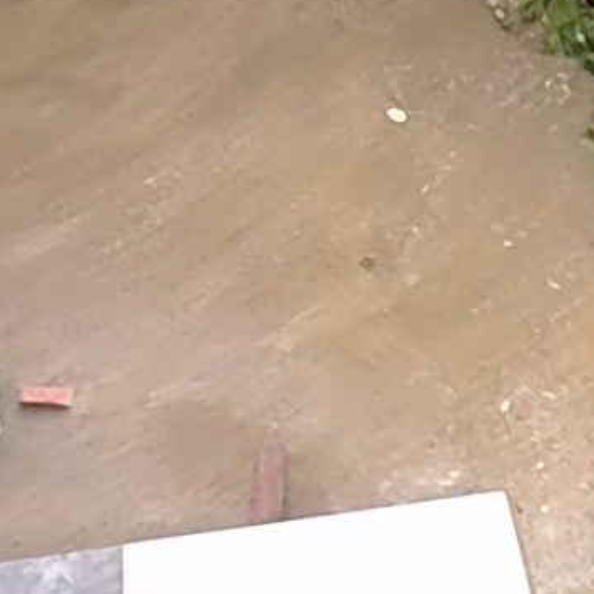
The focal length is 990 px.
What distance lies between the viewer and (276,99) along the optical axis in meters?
1.501

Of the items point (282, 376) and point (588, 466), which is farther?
point (282, 376)

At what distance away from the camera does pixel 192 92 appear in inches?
60.56

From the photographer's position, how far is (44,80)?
1.639 m

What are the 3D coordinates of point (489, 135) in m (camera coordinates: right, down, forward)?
(0.274, -0.228, 1.414)

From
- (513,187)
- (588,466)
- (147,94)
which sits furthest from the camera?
(147,94)

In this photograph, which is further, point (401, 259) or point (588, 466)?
point (401, 259)

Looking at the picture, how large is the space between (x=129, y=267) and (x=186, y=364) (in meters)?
0.211

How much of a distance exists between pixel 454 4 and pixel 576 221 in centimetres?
48.7

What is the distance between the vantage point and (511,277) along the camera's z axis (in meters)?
1.252

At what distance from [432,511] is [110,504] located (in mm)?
372

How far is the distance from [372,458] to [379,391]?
3.48 inches

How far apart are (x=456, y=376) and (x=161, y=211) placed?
20.10 inches

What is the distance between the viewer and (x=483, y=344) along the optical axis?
3.907 feet

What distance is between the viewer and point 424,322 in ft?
4.002

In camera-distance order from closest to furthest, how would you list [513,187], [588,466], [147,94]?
1. [588,466]
2. [513,187]
3. [147,94]

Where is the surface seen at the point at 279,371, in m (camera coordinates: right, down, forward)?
(-0.021, 0.091, 1.210)

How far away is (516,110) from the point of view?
4.727 ft

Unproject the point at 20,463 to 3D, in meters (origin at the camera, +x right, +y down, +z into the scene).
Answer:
(-0.328, 0.198, 1.181)

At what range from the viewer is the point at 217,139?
1.482 meters

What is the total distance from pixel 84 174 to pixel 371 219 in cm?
44.4

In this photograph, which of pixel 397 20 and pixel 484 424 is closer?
pixel 484 424

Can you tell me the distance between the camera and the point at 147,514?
1.108 meters
